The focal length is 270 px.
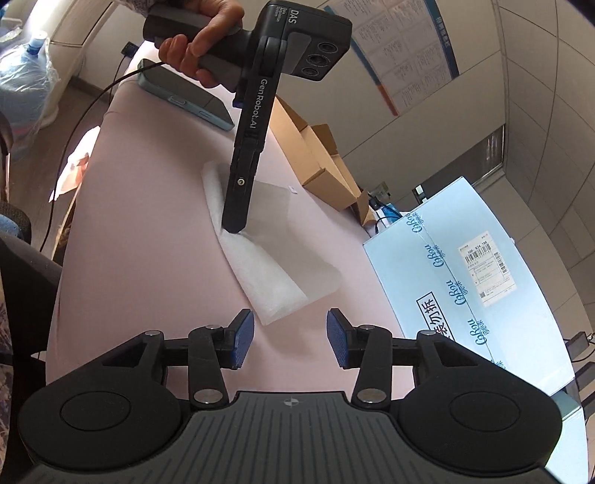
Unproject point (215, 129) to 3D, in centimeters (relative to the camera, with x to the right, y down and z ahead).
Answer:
(-9.2, -15.1, 31.9)

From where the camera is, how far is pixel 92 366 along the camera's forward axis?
0.184 ft

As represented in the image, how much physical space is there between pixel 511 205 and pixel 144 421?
4.710 metres

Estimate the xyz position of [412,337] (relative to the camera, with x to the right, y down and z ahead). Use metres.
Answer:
(0.242, 0.171, 0.486)

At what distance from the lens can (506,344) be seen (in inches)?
14.31

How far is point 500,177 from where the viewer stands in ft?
10.815

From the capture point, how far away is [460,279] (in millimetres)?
460

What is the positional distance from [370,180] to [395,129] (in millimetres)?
643

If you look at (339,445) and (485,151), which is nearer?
(339,445)

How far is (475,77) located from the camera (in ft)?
5.770

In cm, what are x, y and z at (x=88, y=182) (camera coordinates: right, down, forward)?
(-12.1, -4.0, 13.3)

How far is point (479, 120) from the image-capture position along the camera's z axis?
7.443 ft

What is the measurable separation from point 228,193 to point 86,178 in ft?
0.326

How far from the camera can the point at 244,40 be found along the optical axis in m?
0.180

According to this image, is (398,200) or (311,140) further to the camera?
(398,200)

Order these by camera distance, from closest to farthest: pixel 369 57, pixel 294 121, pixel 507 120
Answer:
pixel 294 121, pixel 369 57, pixel 507 120

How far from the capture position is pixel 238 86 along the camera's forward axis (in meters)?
0.190

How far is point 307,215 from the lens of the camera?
415mm

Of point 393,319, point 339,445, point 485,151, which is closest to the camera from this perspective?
point 339,445

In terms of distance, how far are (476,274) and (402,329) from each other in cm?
18.4

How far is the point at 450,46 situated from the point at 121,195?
8.098ft

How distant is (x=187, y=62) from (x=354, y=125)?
6.895 ft

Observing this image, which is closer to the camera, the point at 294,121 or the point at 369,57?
the point at 294,121
